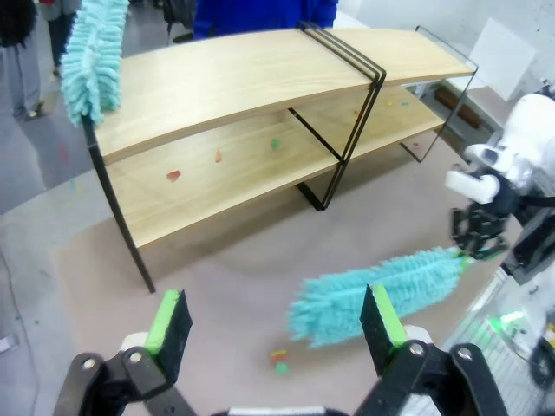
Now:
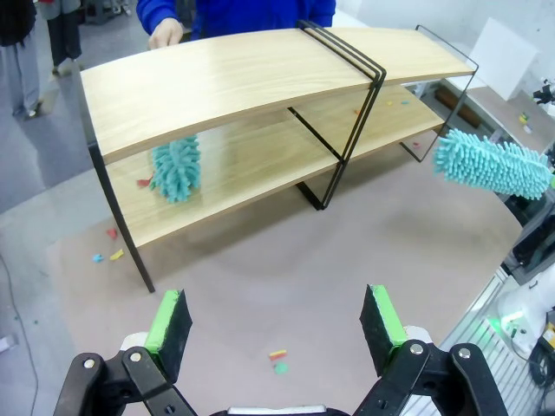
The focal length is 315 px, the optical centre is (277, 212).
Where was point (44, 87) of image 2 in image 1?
[45, 87]
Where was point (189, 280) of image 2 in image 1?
[190, 280]
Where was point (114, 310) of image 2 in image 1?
[114, 310]
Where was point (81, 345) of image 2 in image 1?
[81, 345]
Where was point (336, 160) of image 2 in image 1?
[337, 161]
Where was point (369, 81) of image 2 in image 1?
[369, 81]
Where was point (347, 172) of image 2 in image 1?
[347, 172]
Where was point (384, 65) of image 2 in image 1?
[384, 66]
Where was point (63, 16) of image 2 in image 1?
[64, 17]
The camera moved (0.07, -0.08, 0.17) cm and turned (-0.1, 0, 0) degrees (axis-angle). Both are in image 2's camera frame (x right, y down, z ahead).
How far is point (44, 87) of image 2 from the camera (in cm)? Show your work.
In image 1: (45, 87)
Lens distortion: too large to triangulate
Estimated depth: about 200.5 cm
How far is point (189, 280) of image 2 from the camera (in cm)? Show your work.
In image 1: (190, 280)
Lens distortion: small
With the camera's turn undone = (190, 280) rotated by (0.1, 0, 0) degrees = (190, 279)
Parallax in x = 190 - 189 = 1 px, too small to triangulate
Estimated depth: about 57.3 cm
